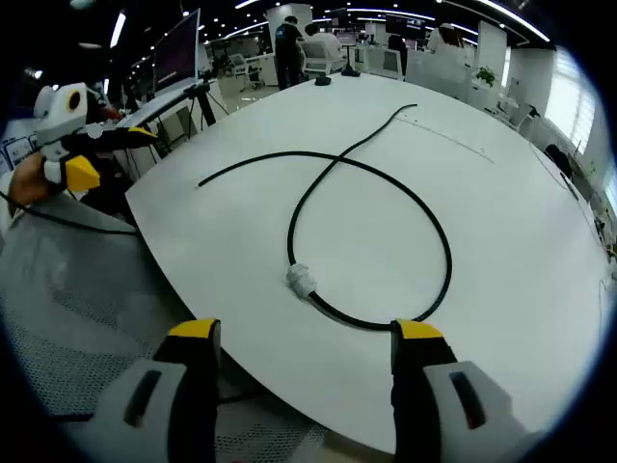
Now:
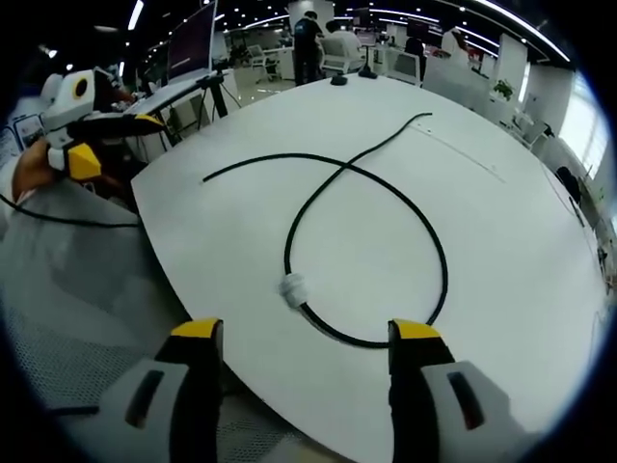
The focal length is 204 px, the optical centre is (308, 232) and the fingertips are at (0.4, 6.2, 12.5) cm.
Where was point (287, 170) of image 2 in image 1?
[281, 168]
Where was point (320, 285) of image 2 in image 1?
[325, 273]
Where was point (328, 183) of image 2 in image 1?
[323, 176]
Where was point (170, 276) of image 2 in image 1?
[170, 280]
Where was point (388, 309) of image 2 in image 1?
[395, 293]
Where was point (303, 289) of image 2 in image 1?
[309, 278]
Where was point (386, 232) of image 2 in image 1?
[385, 219]
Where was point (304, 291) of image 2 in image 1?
[311, 280]
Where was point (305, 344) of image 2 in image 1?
[317, 334]
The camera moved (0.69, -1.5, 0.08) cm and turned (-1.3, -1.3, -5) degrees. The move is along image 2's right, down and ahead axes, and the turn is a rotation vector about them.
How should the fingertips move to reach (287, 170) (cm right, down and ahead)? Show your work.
In image 1: (281, 168)
Lens distortion: small
Without the rotation = (281, 168) rotated by (1.3, 1.3, 5) degrees = (291, 161)
Shift in y = 161 - 170 = -9 px, too small to triangulate
Estimated depth ≈ 31.6 cm
Right of the camera ≈ -3.3 cm
Down from the camera ≈ -10.0 cm
From the fingertips = (right, down, depth) - fingertips = (-3.3, -10.0, 31.6) - (0.4, 6.2, 12.5) = (-3.7, -16.2, 19.1) cm
Between the fingers? no
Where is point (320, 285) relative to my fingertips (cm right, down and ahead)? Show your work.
In image 1: (325, 273)
Lens distortion: small
Without the rotation = (325, 273) rotated by (1.3, 1.3, 5) degrees = (326, 270)
Shift in y = 270 - 285 = -15 px
Pixels from centre = 270 - 232 = 38 px
Depth = (focal length × move down - pixels from centre × move ahead) / shift = (204 × (-1.5) - 38 × 0.08) / (-15) = (-306 - 3.04) / (-15) = -309.04 / (-15) = 20.6 cm
Right of the camera = (x - centre x) × depth / focal length = (320 - 308) × 20.6 / 204 = 1.2 cm
Down from the camera = (y - centre y) × depth / focal length = (285 - 232) × 20.6 / 204 = 5.4 cm
From the fingertips = (right, down, depth) - fingertips = (1.2, 5.4, 20.6) - (0.4, 6.2, 12.5) = (0.8, -0.8, 8.1) cm
Between the fingers? no
